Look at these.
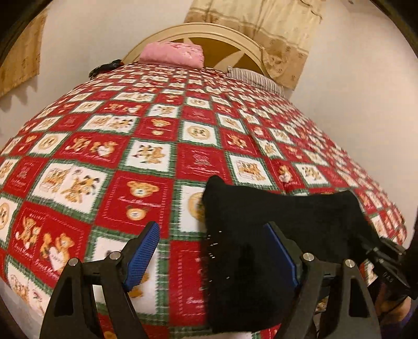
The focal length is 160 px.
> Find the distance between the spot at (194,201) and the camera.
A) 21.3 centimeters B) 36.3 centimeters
A
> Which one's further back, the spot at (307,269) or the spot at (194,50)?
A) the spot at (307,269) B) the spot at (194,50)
B
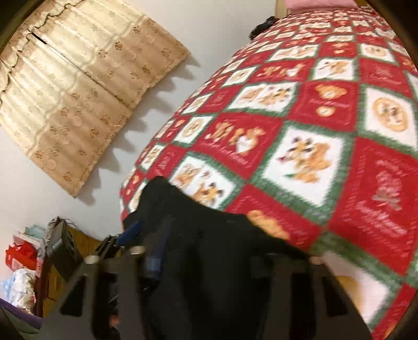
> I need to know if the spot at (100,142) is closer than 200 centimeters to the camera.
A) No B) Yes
B
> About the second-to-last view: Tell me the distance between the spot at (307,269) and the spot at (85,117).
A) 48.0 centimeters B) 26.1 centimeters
A
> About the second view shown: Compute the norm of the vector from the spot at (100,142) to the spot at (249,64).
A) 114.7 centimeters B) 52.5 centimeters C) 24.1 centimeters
A
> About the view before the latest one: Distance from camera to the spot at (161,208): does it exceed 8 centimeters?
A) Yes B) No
A
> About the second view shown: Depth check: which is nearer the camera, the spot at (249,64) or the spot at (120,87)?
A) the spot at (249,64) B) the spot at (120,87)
A
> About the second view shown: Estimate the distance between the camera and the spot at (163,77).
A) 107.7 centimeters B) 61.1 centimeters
A
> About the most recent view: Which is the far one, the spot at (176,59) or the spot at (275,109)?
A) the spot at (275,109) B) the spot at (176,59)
B
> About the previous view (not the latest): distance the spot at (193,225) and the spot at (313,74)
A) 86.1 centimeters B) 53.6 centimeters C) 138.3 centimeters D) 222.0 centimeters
D
